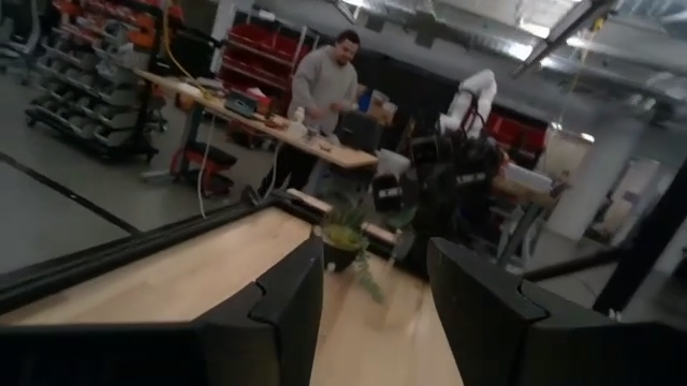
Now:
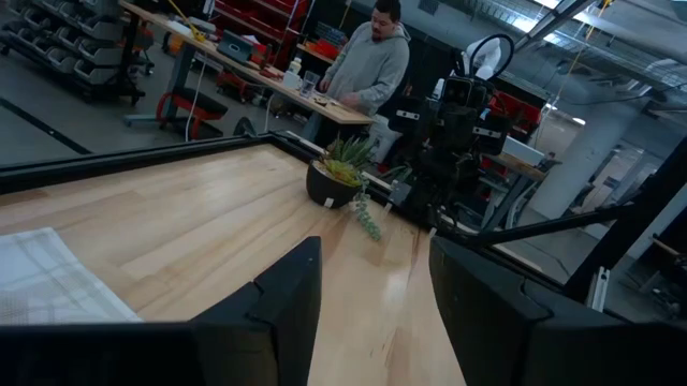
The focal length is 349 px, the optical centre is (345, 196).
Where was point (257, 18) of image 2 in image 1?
[262, 69]
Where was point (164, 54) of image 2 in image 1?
[177, 108]
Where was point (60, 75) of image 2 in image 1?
[81, 141]
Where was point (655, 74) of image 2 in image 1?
[657, 87]
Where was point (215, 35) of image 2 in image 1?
[222, 92]
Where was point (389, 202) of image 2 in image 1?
[392, 257]
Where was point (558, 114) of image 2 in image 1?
[566, 132]
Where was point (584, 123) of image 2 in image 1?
[593, 140]
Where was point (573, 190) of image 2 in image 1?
[591, 208]
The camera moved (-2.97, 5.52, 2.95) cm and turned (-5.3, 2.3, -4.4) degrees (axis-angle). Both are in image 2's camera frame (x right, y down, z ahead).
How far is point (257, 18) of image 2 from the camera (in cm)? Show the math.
In image 1: (262, 69)
Lens distortion: small
Corrected for the turn = (262, 69) rotated by (5.3, -2.3, 4.4) degrees = (255, 23)
Shift in y = 23 - 18 = 5 px, too small to triangulate
Depth ≈ 440.7 cm
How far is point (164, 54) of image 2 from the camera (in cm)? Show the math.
In image 1: (177, 108)
Lens distortion: small
Corrected for the turn = (177, 108) rotated by (5.3, -2.3, 4.4) degrees = (163, 57)
Shift in y = 57 - 54 = 3 px, too small to triangulate
Depth ≈ 399.0 cm
